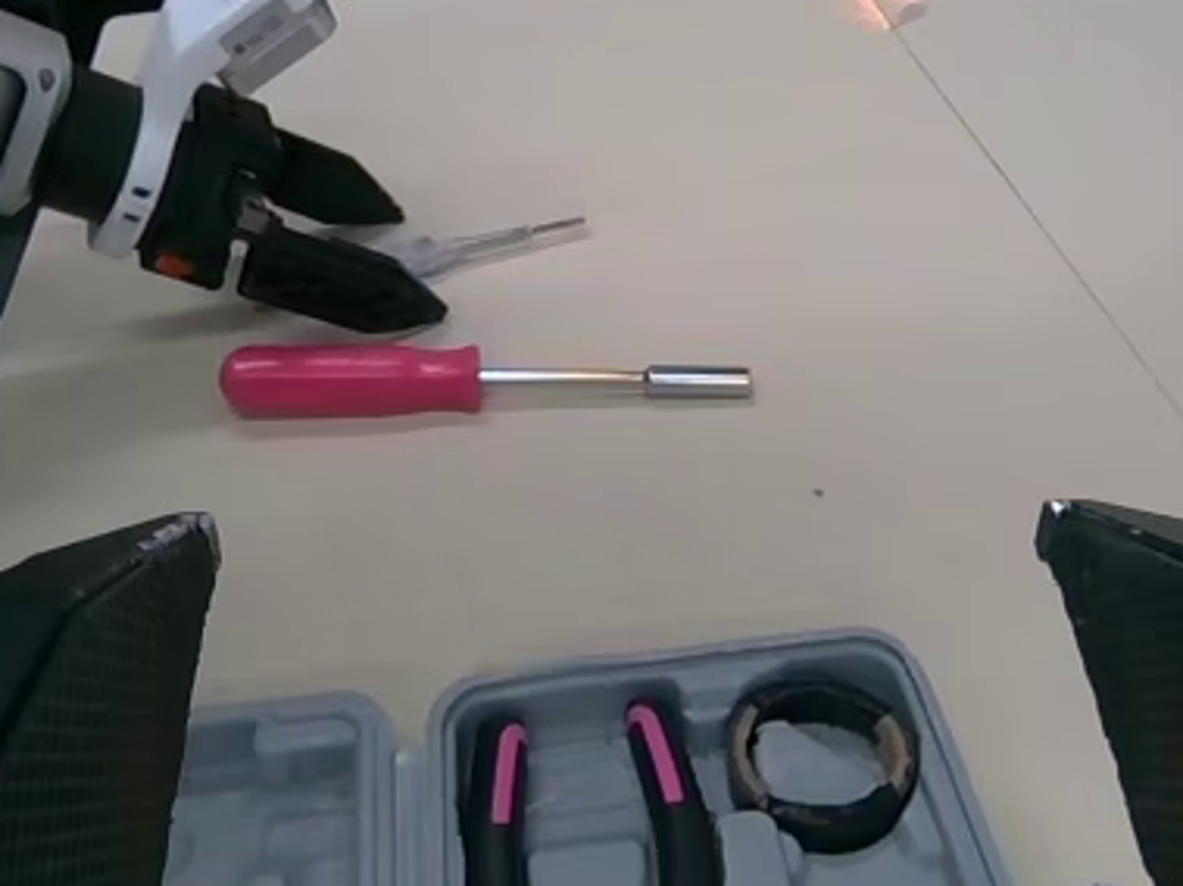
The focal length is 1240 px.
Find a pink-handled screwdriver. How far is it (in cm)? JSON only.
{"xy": [266, 379], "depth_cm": 41.5}
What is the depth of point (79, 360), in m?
0.456
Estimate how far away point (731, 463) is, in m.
0.394
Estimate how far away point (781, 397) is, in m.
0.416
